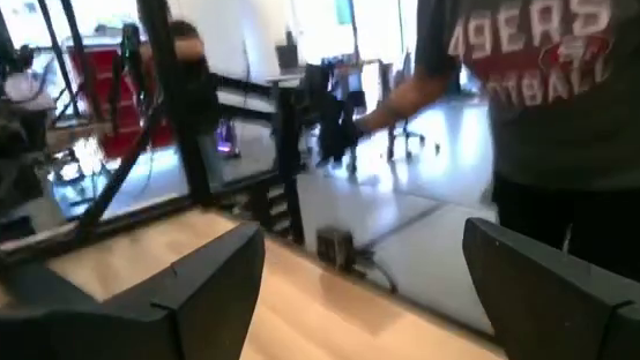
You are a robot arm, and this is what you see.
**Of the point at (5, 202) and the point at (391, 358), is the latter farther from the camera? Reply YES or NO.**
NO

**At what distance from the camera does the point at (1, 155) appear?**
roughly 539 mm

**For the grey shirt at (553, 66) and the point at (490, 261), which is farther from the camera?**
the grey shirt at (553, 66)

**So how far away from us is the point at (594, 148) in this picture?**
roughly 532 mm

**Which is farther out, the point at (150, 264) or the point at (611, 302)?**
the point at (150, 264)

